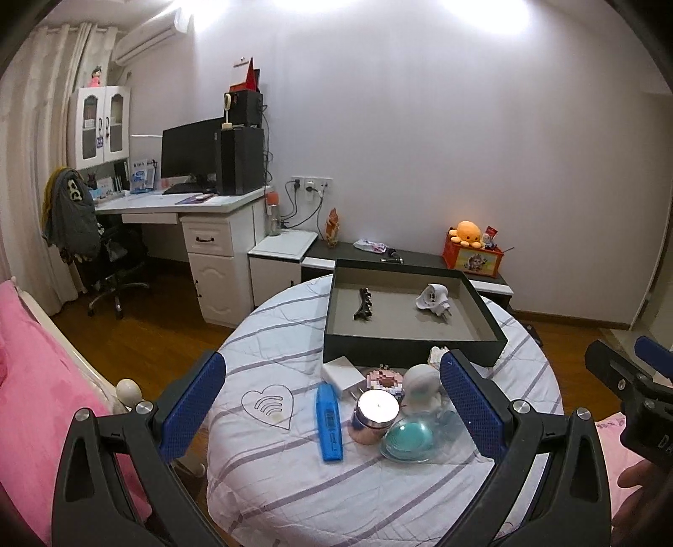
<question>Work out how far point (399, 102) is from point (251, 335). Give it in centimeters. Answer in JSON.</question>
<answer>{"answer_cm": 141.7}</answer>
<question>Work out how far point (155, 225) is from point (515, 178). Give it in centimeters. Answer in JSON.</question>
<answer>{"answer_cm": 276.0}</answer>
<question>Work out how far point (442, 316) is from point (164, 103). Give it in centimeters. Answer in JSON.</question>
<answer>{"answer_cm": 222.1}</answer>
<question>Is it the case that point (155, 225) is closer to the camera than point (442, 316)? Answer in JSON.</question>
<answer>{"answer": false}</answer>
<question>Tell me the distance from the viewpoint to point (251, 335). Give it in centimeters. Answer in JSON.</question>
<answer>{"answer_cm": 38.8}</answer>
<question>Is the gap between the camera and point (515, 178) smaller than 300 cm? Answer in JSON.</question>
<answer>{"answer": true}</answer>
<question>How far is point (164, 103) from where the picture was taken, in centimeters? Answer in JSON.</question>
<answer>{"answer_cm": 133.8}</answer>
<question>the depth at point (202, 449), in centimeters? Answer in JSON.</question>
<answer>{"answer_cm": 72.6}</answer>
